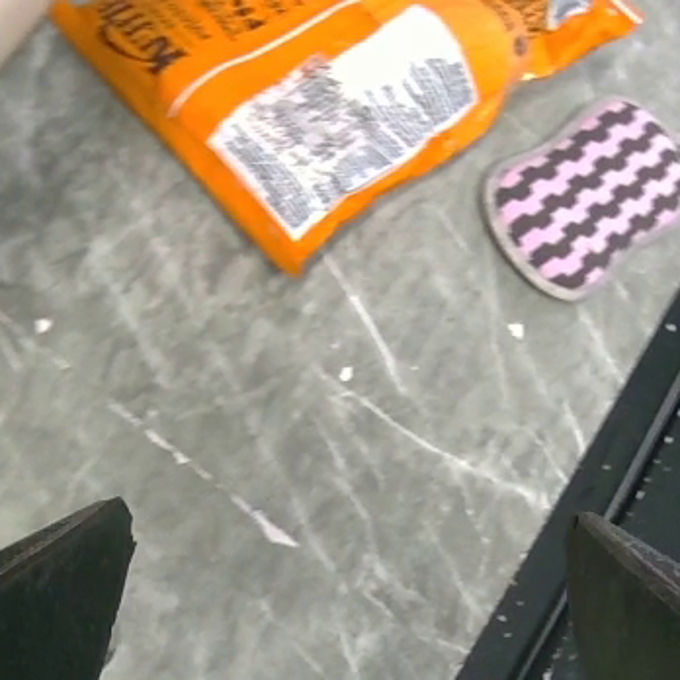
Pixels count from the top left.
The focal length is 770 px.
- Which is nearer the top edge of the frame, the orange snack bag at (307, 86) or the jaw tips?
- the orange snack bag at (307, 86)
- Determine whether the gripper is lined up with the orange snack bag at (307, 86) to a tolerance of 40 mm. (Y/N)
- N
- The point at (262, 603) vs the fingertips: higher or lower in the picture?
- lower
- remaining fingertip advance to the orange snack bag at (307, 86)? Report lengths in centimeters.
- approximately 29.2 cm
